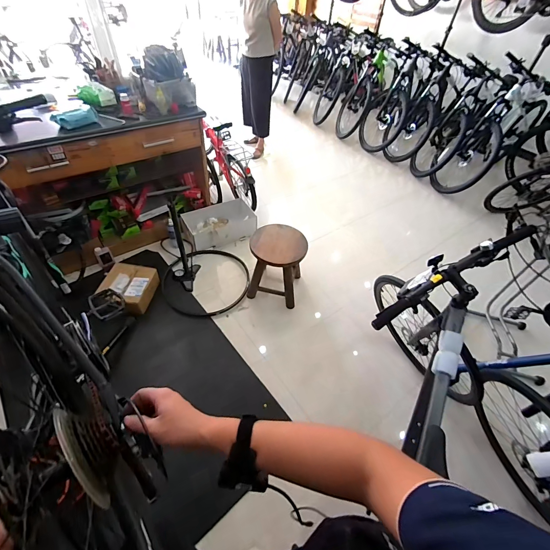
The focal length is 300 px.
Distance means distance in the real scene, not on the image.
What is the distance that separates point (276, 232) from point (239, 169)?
3.005 feet

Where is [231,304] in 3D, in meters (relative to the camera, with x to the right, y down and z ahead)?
(-0.285, 0.192, 1.965)

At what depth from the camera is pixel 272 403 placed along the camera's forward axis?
1551 mm

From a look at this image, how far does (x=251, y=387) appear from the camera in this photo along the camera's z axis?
5.235 feet

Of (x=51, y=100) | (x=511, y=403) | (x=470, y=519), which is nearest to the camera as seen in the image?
(x=470, y=519)

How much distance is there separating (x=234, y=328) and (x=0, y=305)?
4.498 feet

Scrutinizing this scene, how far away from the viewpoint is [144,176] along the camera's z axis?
89.04 inches

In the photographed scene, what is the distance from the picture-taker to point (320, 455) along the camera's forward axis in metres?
0.385

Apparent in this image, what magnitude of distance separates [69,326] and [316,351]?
1.324 metres

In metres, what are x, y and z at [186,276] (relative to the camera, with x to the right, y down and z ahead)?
(-0.618, 0.007, 2.083)

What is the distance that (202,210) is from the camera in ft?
7.951

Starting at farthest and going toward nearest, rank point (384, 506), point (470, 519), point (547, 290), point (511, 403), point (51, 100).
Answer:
point (51, 100)
point (547, 290)
point (511, 403)
point (384, 506)
point (470, 519)

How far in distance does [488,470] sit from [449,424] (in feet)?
0.756

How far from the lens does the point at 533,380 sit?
5.865ft

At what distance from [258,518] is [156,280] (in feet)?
4.560

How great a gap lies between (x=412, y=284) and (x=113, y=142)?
181.5 cm

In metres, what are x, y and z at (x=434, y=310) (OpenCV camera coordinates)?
(0.625, 0.138, 1.167)

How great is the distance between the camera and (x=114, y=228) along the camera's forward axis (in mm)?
2147

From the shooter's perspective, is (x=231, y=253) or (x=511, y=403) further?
(x=231, y=253)

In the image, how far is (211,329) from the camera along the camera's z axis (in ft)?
5.767

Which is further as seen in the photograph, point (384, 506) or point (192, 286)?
point (192, 286)

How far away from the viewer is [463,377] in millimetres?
1360

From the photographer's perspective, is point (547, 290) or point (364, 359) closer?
point (547, 290)
